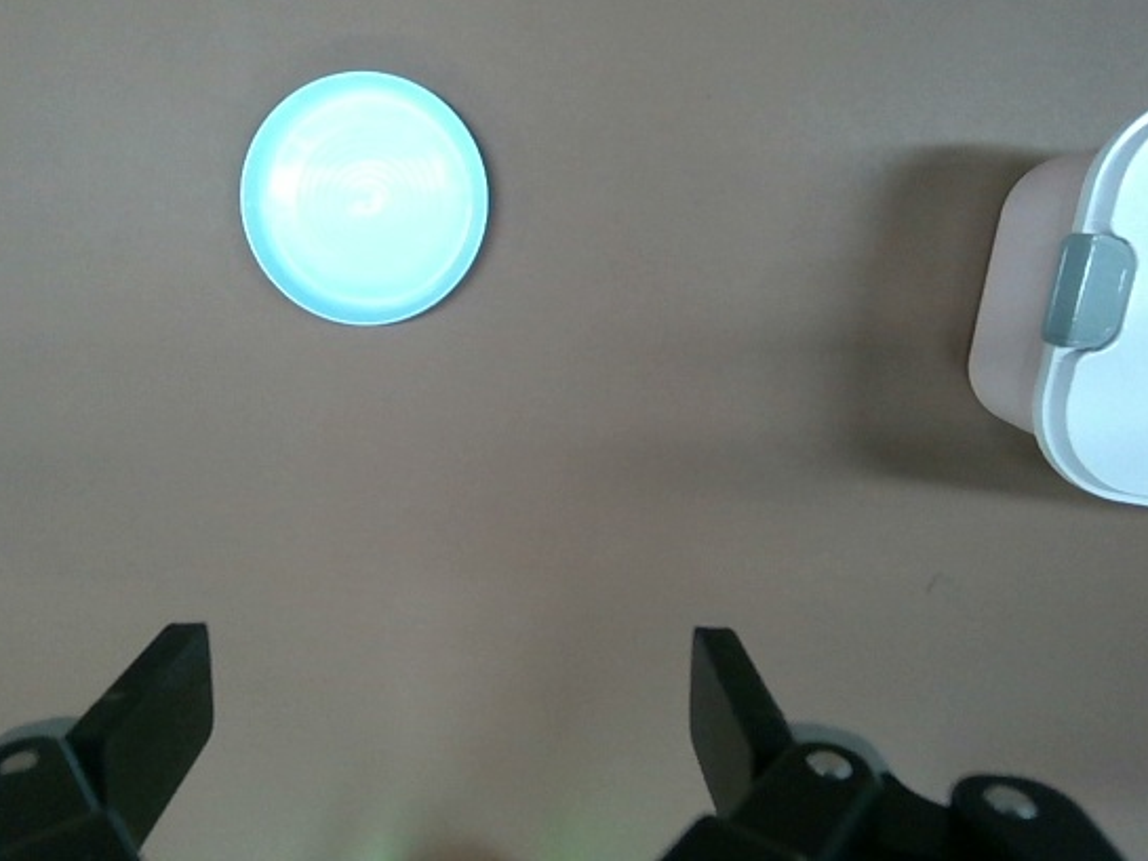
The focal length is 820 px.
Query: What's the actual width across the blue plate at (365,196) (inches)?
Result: 7.2 inches
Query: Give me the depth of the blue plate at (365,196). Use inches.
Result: 24.1 inches
